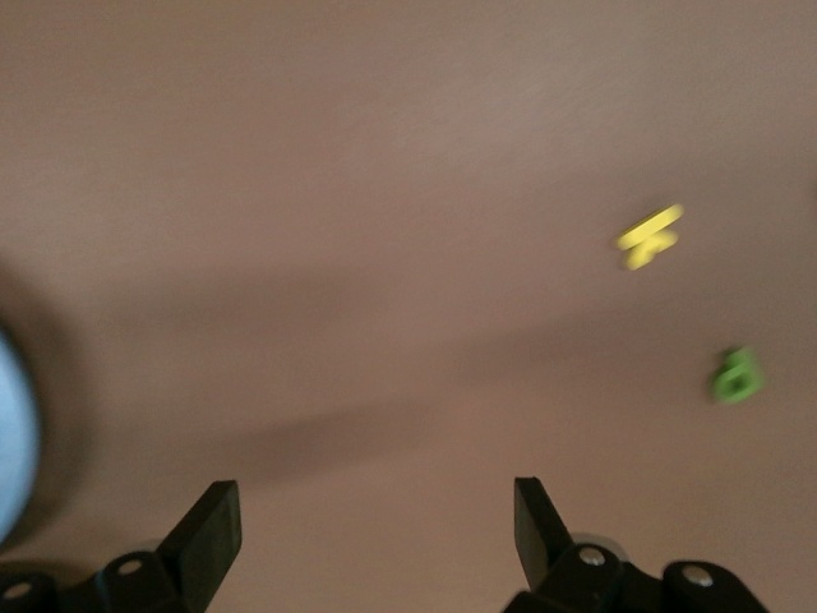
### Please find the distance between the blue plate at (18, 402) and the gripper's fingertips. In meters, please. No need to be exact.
Roughly 0.21m.

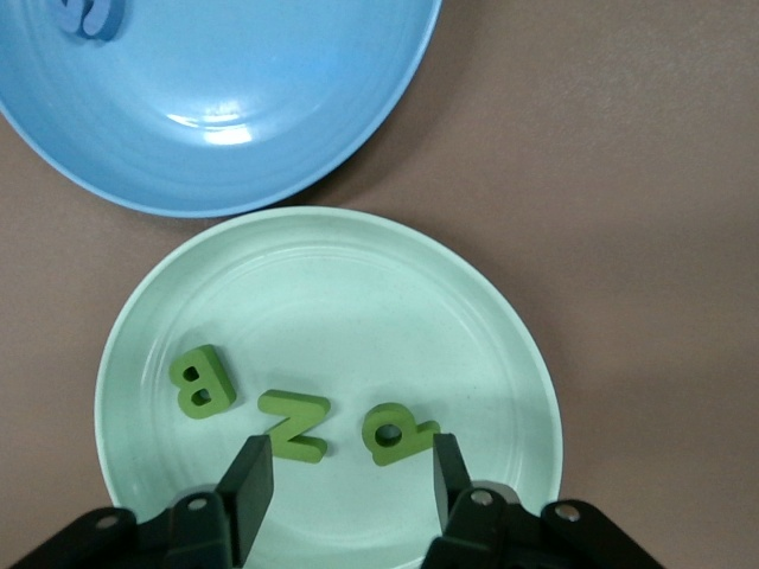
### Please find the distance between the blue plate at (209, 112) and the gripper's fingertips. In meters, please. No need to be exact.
Roughly 0.16m.

